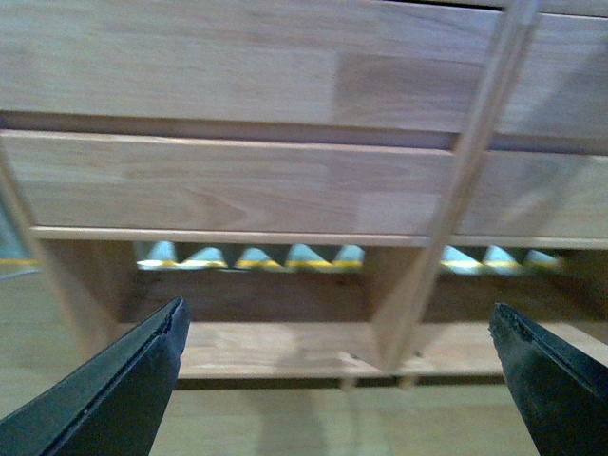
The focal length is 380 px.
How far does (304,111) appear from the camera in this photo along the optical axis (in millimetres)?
422

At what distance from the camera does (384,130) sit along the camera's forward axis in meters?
0.449

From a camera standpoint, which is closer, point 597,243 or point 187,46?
point 187,46

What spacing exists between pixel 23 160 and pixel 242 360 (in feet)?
1.707

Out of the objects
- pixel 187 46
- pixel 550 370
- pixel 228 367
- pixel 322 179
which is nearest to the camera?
pixel 550 370

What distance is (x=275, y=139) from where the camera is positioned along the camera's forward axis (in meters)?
0.450

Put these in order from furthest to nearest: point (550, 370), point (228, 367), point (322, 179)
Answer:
point (228, 367), point (322, 179), point (550, 370)

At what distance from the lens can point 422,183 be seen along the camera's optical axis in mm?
490

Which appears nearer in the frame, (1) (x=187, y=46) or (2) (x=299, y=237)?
(1) (x=187, y=46)

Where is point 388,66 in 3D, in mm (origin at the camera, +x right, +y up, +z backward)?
(89, 176, -396)

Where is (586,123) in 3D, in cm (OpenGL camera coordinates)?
(34.1, 13.3, -45.2)

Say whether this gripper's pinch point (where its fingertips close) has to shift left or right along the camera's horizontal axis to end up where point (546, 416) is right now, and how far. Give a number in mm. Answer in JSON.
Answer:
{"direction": "right", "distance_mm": 43}

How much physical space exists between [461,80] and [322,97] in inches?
6.01

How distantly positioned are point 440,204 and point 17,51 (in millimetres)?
509

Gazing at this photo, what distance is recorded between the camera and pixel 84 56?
37.9cm

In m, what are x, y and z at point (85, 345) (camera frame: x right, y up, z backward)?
(-0.392, -0.202, -0.677)

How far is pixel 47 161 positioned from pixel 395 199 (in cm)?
43.3

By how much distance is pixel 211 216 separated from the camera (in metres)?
0.503

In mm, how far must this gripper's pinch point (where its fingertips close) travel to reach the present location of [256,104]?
358

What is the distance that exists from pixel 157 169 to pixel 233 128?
0.351 ft

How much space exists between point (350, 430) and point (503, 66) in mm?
697

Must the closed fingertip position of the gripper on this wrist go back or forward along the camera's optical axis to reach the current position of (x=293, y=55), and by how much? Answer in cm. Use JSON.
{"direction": "forward", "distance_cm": 28.4}

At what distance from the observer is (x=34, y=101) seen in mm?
404

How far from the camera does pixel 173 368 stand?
92 mm

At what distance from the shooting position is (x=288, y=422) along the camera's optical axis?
2.544ft

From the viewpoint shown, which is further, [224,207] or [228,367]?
[228,367]

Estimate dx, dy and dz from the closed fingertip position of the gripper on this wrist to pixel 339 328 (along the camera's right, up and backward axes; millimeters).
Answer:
(72, -192, -752)
